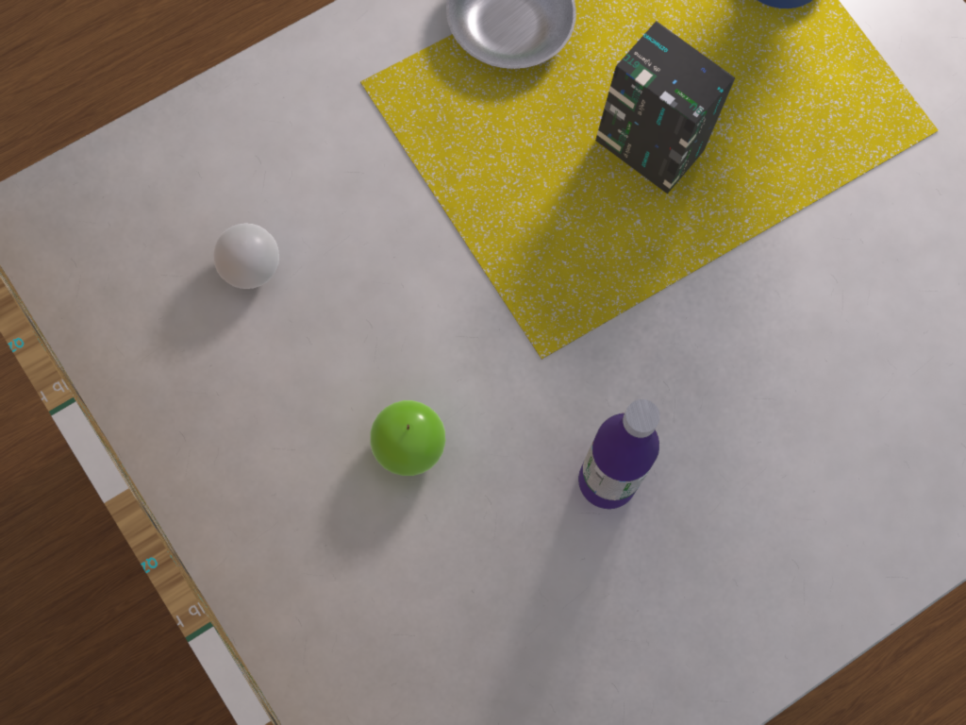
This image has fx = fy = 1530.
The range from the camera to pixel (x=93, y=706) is 2.31 m.
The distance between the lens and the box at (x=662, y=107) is 1.51 m.
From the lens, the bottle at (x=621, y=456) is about 1.39 m away.
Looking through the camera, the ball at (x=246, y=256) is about 1.54 m away.
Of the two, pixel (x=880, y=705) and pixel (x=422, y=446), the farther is pixel (x=880, y=705).
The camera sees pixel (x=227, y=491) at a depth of 1.52 m.
